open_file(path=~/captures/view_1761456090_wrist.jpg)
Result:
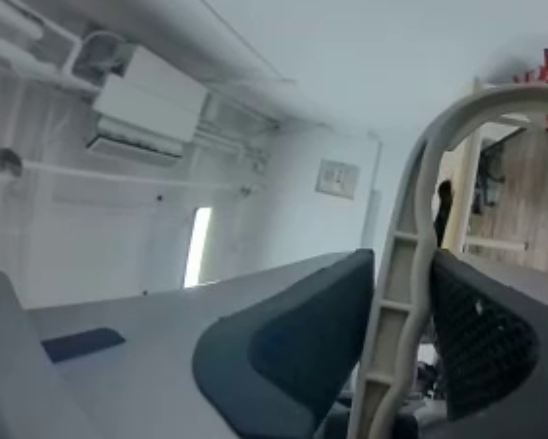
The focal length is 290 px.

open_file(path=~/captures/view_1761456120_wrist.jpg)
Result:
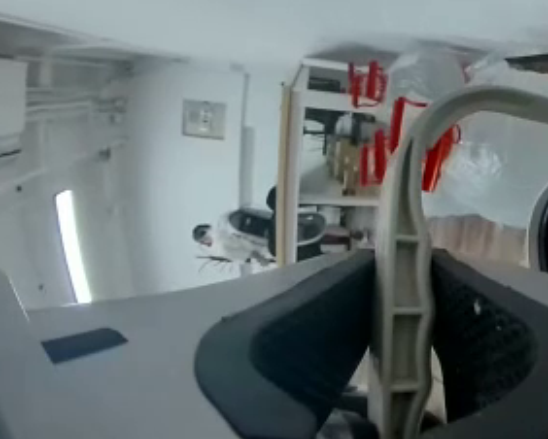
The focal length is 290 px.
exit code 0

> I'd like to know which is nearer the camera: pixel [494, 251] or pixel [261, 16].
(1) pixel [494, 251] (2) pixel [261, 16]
(2)
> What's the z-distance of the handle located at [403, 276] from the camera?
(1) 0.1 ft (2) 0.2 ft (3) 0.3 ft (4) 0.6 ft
(3)
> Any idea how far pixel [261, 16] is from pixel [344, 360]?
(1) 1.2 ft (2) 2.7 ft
(2)
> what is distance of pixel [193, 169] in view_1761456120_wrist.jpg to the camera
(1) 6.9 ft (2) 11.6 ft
(2)
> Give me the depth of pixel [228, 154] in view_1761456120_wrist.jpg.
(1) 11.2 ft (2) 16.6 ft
(1)
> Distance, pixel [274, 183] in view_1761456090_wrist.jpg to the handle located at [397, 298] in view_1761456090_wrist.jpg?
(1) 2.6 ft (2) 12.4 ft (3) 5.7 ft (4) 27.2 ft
(2)
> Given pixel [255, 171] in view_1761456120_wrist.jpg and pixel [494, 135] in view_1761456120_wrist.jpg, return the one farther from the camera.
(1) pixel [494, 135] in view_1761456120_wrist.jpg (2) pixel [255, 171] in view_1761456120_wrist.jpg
(2)
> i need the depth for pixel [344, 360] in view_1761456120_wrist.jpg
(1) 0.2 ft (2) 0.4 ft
(2)
